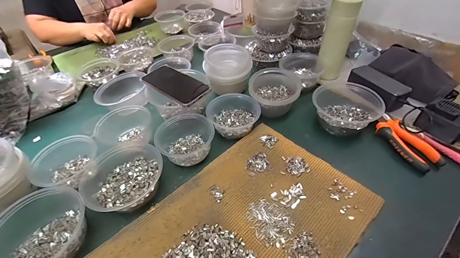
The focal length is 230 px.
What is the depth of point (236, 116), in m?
0.490
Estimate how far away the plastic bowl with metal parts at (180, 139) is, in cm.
47.4
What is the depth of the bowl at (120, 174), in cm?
42.2
